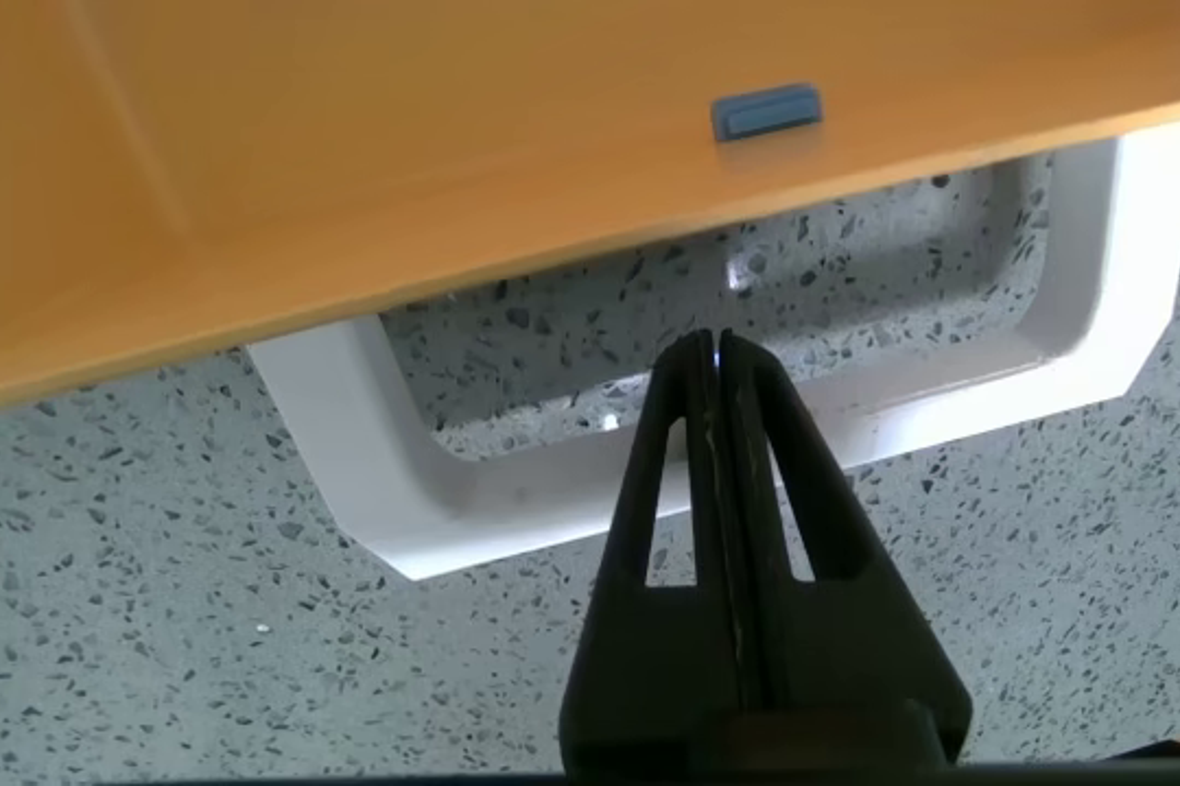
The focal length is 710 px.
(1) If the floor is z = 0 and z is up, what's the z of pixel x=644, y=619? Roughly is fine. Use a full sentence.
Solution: Relative to the floor, the height of pixel x=644, y=619 is 8 centimeters.
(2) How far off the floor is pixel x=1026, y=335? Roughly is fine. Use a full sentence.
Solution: Pixel x=1026, y=335 is 3 centimeters above the floor.
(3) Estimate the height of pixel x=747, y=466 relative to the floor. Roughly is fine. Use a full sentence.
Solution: Measured up from the floor, pixel x=747, y=466 is at 6 centimeters.
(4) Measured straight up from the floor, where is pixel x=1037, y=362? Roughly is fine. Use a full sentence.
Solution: Measured up from the floor, pixel x=1037, y=362 is at 4 centimeters.
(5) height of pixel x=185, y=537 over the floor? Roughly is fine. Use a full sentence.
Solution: Relative to the floor, the height of pixel x=185, y=537 is 0 centimeters.
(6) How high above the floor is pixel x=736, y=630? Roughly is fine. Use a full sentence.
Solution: Measured up from the floor, pixel x=736, y=630 is at 8 centimeters.
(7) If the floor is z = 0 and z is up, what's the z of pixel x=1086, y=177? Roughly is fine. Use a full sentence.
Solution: Pixel x=1086, y=177 is 3 centimeters above the floor.
